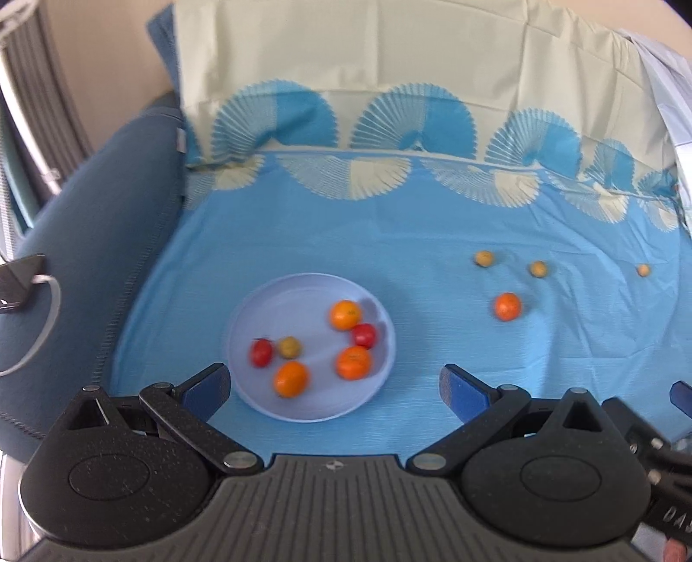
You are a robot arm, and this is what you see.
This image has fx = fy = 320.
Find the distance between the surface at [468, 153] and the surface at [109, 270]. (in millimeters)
697 millimeters
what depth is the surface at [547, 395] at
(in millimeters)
311 millimeters
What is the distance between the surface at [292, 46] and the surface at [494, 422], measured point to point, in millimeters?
636 millimeters
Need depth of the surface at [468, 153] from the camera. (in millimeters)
611 millimeters
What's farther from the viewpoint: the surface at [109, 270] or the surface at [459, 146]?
the surface at [459, 146]
